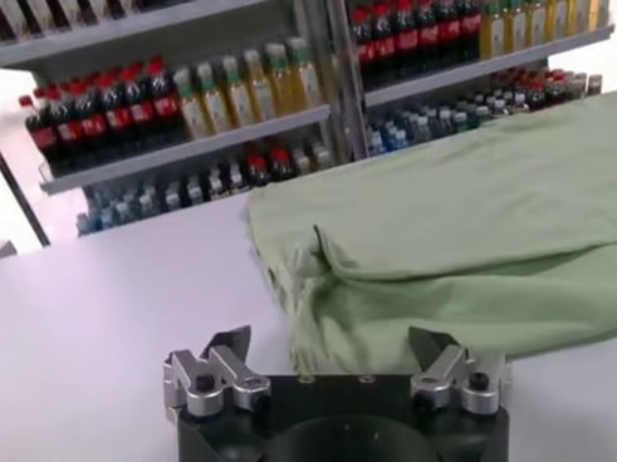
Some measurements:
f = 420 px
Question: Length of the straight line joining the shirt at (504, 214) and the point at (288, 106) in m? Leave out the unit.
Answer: 1.05

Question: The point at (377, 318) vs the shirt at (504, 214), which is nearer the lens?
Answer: point at (377, 318)

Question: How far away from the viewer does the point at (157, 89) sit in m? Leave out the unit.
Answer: 1.20

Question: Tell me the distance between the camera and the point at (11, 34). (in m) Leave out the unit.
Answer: 1.11

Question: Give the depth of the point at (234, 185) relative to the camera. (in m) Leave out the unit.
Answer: 1.34

